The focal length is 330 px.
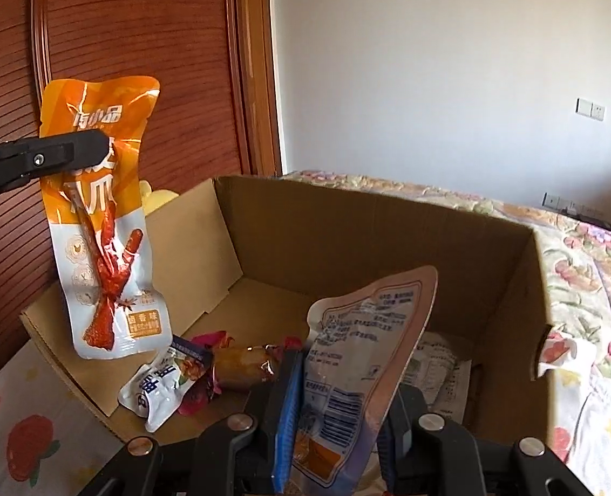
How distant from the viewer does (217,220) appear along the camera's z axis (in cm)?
31.4

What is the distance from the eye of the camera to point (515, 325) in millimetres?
165

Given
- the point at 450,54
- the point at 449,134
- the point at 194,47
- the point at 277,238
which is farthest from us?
the point at 449,134

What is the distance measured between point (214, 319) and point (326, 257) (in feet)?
0.40

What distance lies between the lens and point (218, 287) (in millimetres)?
324

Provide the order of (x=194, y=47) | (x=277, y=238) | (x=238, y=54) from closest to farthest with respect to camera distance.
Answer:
(x=277, y=238) < (x=194, y=47) < (x=238, y=54)

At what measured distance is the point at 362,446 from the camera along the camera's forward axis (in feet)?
0.24

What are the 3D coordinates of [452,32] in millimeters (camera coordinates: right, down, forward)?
(677, -1079, 1262)

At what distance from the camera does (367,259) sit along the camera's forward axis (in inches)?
10.40

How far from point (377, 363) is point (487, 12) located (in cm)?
176.2

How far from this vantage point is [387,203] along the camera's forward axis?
0.771 ft

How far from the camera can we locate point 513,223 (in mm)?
192

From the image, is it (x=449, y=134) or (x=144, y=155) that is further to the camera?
(x=449, y=134)

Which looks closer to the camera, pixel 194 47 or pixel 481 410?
pixel 481 410

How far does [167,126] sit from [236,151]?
0.31 metres

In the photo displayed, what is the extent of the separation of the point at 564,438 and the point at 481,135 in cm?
164.7

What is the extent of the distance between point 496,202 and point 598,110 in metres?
0.91

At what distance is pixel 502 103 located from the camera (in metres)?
1.32

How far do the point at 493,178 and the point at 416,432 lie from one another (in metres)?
1.80

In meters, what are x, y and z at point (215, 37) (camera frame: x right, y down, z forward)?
(-0.297, -0.670, 0.876)

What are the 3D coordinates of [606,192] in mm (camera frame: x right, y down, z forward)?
(1534, -342, 1180)

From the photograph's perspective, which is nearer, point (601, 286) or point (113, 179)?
point (113, 179)

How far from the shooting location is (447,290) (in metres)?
0.24
